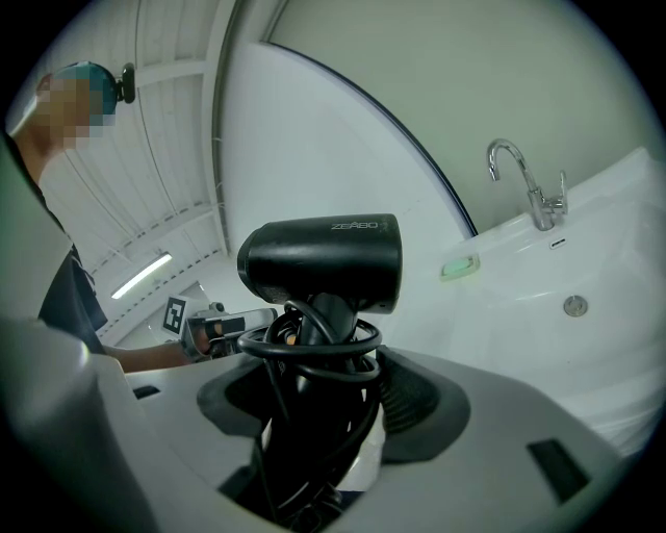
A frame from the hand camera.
Find the black hair dryer and give the pixel. -> 322,262
What's the straight distance from the spot at 228,207 over to the spot at 208,250? -> The distance from the spot at 228,207 to the spot at 208,250 is 171.2 cm.
